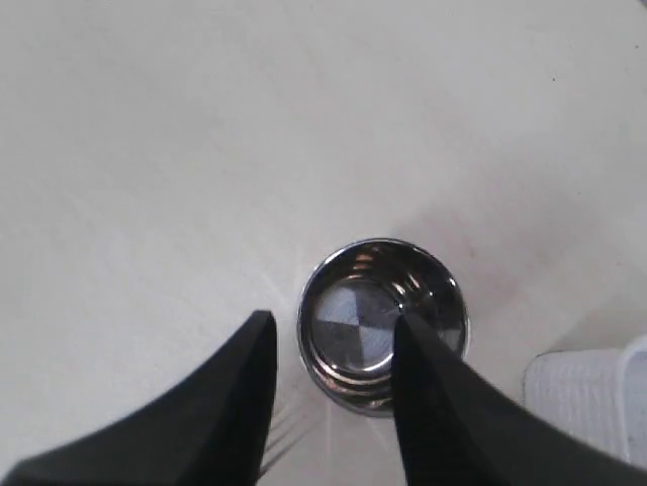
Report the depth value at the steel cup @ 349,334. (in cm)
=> roughly 26.1 cm
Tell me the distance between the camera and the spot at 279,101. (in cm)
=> roughly 28.7 cm
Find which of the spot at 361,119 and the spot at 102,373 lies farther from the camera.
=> the spot at 361,119
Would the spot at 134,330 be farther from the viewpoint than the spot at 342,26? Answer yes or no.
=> no
